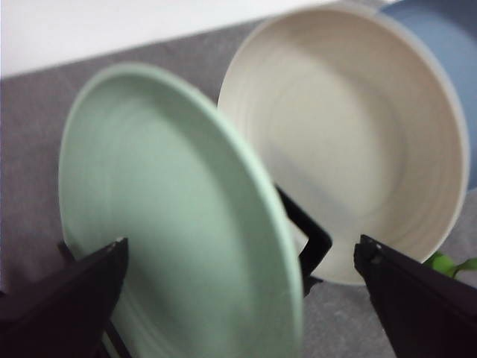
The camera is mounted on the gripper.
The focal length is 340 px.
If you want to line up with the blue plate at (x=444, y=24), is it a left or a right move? right
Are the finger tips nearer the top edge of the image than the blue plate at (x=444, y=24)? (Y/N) N
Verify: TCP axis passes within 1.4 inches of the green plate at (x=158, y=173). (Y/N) N
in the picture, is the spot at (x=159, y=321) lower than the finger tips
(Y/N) Y
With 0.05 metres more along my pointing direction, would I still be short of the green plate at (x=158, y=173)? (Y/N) Y
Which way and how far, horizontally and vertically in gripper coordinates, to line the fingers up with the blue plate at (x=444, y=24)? right: 194 millimetres; up: 98 millimetres
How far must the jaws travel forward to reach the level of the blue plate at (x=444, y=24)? ~245 millimetres
